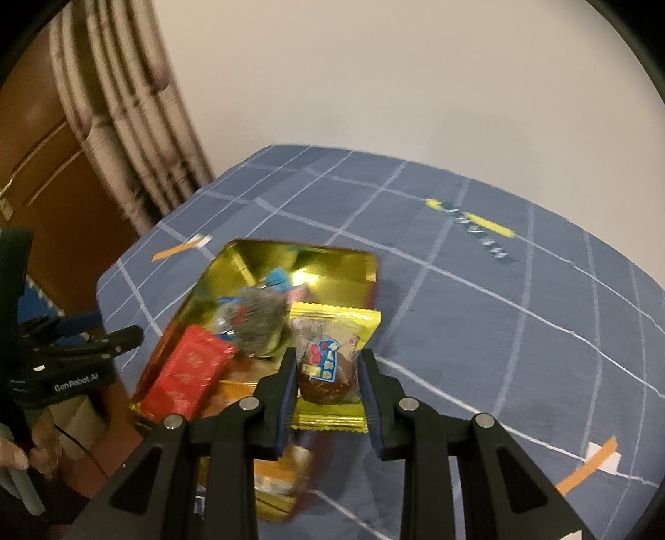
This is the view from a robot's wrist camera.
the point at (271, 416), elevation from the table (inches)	5
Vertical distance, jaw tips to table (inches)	4
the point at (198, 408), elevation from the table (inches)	1
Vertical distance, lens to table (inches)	8
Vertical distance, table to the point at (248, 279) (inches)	0
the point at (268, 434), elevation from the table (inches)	5
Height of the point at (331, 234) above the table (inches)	0
